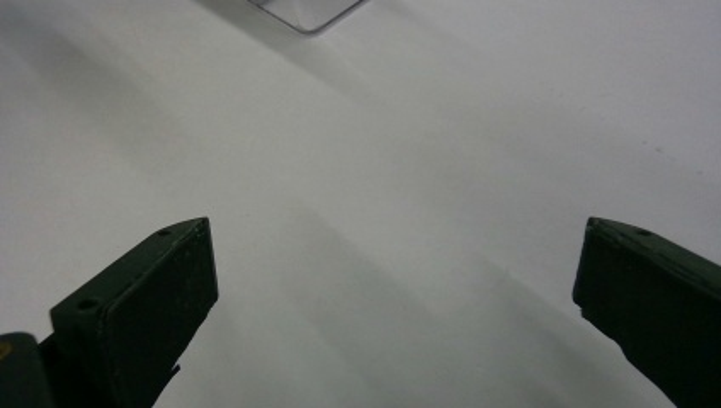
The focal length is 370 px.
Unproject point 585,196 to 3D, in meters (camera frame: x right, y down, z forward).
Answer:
(0.082, -0.003, 0.134)

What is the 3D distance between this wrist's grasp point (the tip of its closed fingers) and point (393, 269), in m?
0.02

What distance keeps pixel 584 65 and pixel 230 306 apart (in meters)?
0.18

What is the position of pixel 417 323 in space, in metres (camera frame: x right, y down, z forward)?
(0.018, 0.038, 0.116)

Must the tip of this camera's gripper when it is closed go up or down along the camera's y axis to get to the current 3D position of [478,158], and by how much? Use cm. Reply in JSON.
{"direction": "up", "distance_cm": 2.4}

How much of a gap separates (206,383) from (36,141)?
14.2 cm

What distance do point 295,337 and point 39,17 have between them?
248 millimetres

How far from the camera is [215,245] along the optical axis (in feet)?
0.44

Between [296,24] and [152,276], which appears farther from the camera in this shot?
[296,24]

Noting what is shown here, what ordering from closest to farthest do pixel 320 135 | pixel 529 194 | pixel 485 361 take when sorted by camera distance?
pixel 485 361 → pixel 529 194 → pixel 320 135

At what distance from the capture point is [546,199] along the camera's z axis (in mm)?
135

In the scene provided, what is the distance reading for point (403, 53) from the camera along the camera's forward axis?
0.18 metres

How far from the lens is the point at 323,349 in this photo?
0.12m

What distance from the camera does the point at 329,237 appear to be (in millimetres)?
133

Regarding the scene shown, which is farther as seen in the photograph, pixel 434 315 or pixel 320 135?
pixel 320 135

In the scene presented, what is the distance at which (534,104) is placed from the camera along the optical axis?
157 mm

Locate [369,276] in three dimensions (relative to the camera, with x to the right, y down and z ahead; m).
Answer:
(0.003, 0.025, 0.125)

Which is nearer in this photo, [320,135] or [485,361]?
[485,361]

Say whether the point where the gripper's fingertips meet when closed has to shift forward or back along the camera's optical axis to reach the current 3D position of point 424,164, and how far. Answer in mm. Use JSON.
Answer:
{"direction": "forward", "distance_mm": 34}

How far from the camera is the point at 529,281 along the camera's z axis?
0.12 meters

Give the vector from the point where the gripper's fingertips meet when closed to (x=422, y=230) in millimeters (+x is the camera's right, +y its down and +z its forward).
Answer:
(14, 3, 20)

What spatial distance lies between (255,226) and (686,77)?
191 millimetres

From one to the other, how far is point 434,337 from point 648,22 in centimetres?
18.4

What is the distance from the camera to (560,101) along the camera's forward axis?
157 millimetres

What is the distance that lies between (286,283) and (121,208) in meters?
0.08

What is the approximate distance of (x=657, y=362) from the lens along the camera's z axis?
0.06 metres

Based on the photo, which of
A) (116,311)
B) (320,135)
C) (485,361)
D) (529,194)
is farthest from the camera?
(320,135)
